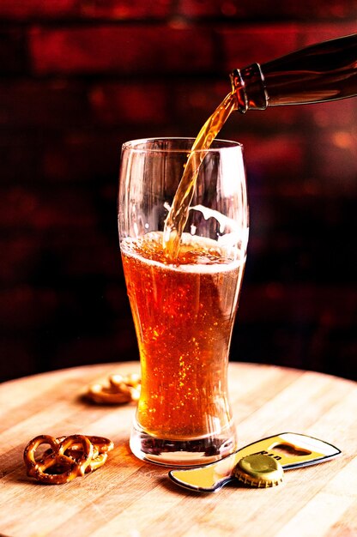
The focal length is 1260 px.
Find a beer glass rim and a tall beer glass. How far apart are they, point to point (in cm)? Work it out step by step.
Beer glass rim: pixel (152, 148), depth ≈ 81.1 cm
Tall beer glass: pixel (182, 295), depth ≈ 79.0 cm
Gap across the image ≈ 9.6 cm
Depth gap = 81.1 − 79.0 = 2.1 cm
Distance = √(gap across the image² + depth gap²) = √(9.6² + 2.1²) = 9.8 cm
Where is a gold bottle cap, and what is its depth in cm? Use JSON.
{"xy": [259, 471], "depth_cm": 77.8}
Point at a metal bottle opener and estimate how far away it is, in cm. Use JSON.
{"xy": [269, 446], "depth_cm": 82.1}
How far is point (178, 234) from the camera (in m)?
0.793
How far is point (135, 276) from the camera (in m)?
0.809
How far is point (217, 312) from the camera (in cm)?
80.5
